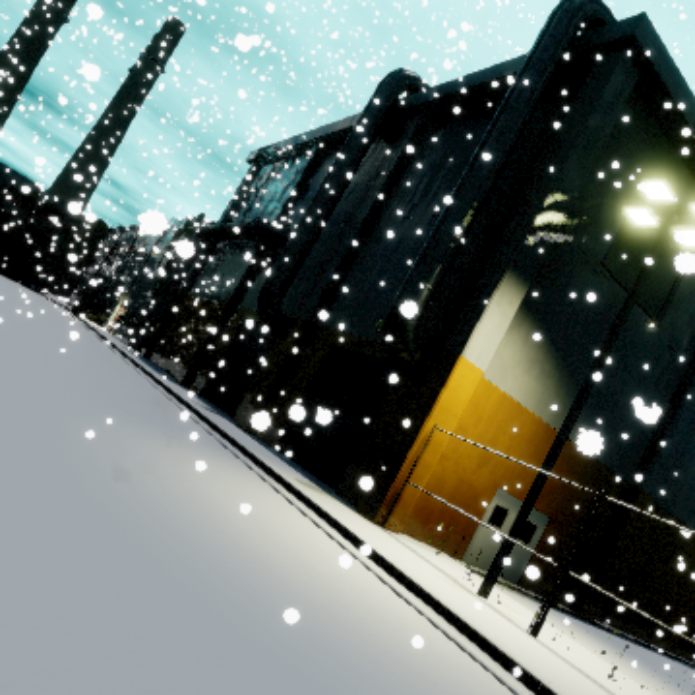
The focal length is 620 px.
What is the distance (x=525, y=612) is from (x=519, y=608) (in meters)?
0.19

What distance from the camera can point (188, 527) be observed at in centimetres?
793

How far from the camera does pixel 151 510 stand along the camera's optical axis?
25.9ft

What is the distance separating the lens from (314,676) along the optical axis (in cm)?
512

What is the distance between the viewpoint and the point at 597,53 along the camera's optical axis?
1825 centimetres

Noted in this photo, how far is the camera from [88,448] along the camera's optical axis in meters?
9.56

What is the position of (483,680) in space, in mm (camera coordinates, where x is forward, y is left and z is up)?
(7387, -1741, -4259)

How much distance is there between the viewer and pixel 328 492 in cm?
1760

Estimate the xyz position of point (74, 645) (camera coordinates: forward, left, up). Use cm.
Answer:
(392, 166, -186)

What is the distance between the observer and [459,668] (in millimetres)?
7411

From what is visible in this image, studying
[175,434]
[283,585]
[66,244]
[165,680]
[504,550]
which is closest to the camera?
[165,680]

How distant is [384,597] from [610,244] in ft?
47.3

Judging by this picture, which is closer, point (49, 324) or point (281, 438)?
point (281, 438)

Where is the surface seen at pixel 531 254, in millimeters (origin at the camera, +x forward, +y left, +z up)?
(16910, -5163, 2522)

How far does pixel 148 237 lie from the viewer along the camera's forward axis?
2479 inches

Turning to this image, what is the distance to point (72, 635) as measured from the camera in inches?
158

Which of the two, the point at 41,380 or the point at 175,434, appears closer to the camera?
the point at 41,380

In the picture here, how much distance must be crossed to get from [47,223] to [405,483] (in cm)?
7985

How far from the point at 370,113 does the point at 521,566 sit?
19.1 m

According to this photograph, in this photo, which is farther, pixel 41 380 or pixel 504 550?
pixel 41 380

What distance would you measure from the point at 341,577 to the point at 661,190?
10.7 meters

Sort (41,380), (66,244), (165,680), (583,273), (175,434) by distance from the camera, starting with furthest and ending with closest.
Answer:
1. (66,244)
2. (583,273)
3. (175,434)
4. (41,380)
5. (165,680)

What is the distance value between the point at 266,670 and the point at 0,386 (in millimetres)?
8147
